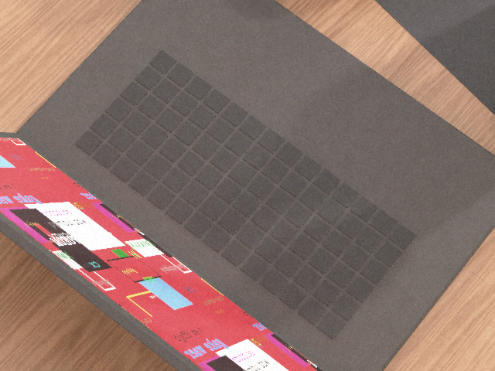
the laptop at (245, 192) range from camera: 1.20 m
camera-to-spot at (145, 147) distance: 1.21 m
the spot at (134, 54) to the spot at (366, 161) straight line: 0.21 m
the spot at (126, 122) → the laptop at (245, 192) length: 0.11 m
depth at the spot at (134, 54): 1.24 m
